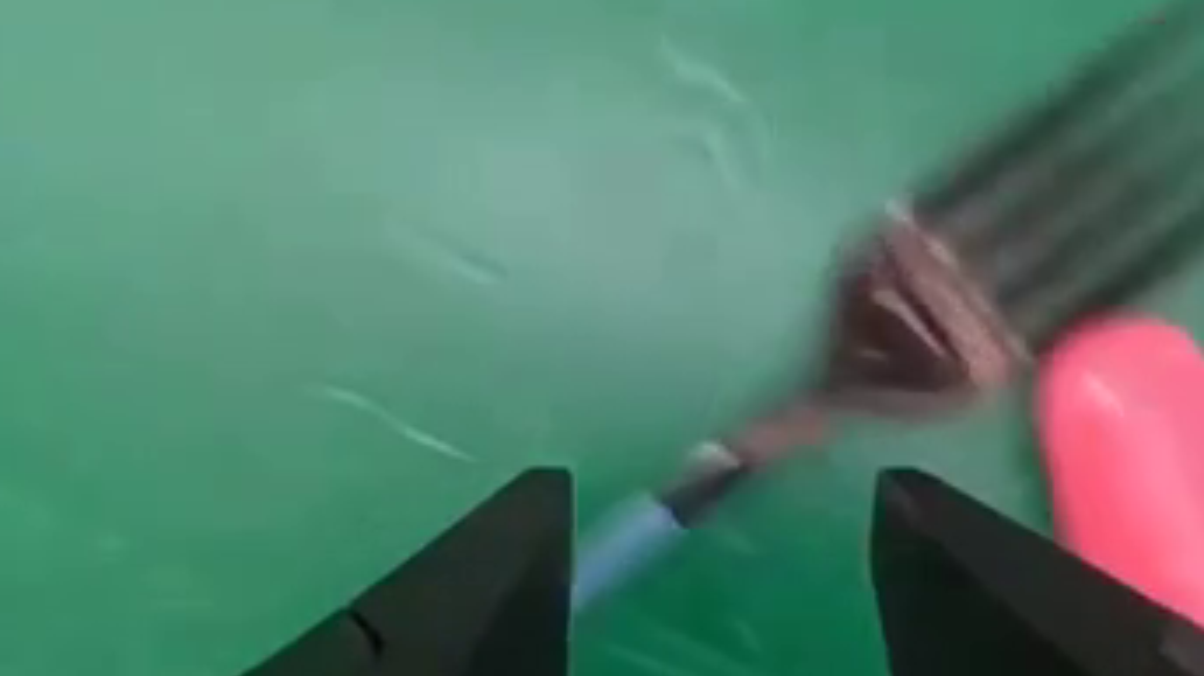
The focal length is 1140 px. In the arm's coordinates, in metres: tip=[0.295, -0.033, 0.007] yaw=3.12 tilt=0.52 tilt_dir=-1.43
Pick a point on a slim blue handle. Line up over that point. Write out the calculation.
Slim blue handle: at (642, 530)
Spot straight below the gripper: (734, 512)
Error right in the picture: about -0.010 m
Error up in the picture: about -0.001 m
Picture right, in the arm's axes = (cos(yaw), sin(yaw)) = (cos(3.12), sin(3.12)) = (-1.000, 0.022)
Picture up, in the arm's axes = (-sin(yaw), cos(yaw)) = (-0.022, -1.000)
Move = error right * picture right + error up * picture up = -0.010 * (-1.000, 0.022) + (-0.001) * (-0.022, -1.000) = (0.010, 0.001) m
New position = tip + move = (0.295, -0.033) + (0.010, 0.001) = (0.305, -0.032) m
Distance to move = sqrt(0.010^2 + 0.001^2) = 0.010 m
Lined up already (within 0.02 m)? 0.010 < 0.02, so yes
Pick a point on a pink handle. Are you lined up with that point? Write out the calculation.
Pink handle: at (1139, 408)
Spot straight below the gripper: (734, 512)
Error right in the picture: about 0.042 m
Error up in the picture: about 0.011 m
Picture right, in the arm's axes = (cos(yaw), sin(yaw)) = (cos(3.12), sin(3.12)) = (-1.000, 0.022)
Picture up, in the arm's axes = (-sin(yaw), cos(yaw)) = (-0.022, -1.000)
Move = error right * picture right + error up * picture up = 0.042 * (-1.000, 0.022) + 0.011 * (-0.022, -1.000) = (-0.042, -0.010) m
New position = tip + move = (0.295, -0.033) + (-0.042, -0.010) = (0.253, -0.043) m
Distance to move = sqrt((-0.042)^2 + (-0.010)^2) = 0.043 m
Lined up (within 0.02 m)? 0.043 >= 0.02, so no
